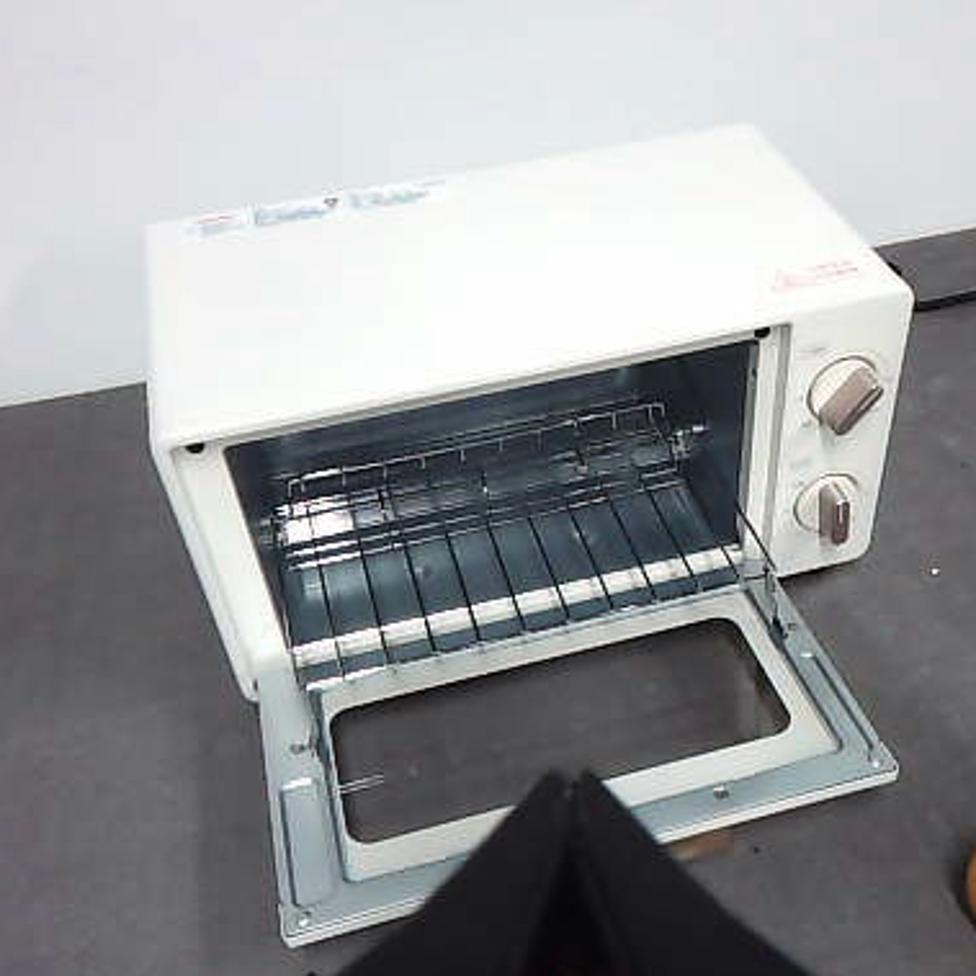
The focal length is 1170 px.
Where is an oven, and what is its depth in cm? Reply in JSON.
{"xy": [506, 433], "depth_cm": 74.0}
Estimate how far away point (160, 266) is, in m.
0.60
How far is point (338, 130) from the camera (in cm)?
80.8
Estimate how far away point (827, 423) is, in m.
0.59
